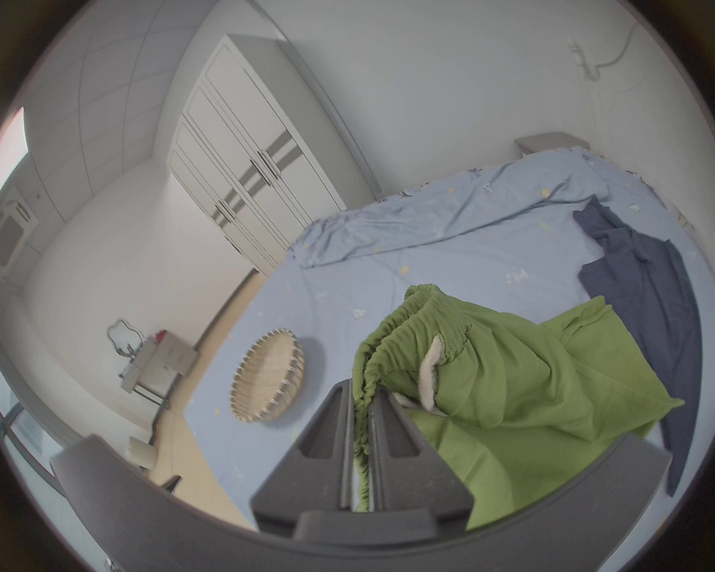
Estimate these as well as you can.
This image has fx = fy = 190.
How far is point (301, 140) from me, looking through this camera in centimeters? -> 97.1 cm
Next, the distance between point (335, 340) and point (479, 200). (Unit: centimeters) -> 61.5 cm
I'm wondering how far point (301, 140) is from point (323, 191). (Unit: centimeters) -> 35.7 cm
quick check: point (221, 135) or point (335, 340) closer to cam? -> Point (335, 340)
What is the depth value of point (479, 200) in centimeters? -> 52.2 cm
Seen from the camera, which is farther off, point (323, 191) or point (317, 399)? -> Point (323, 191)
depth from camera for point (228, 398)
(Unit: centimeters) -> 59.3 cm
